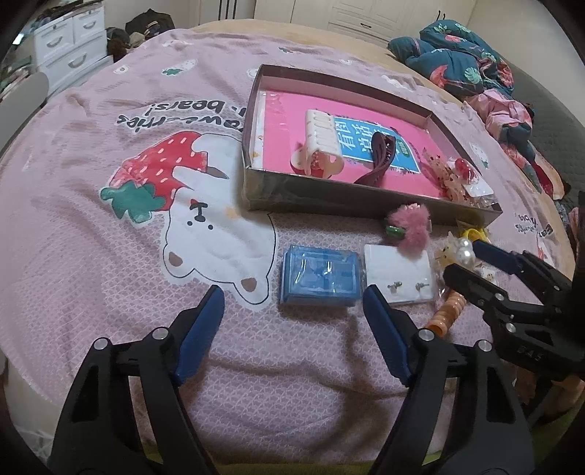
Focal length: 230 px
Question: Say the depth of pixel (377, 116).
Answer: Depth: 0.294 metres.

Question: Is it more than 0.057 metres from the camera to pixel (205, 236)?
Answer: Yes.

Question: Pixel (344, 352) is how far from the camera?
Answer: Around 0.115 metres.

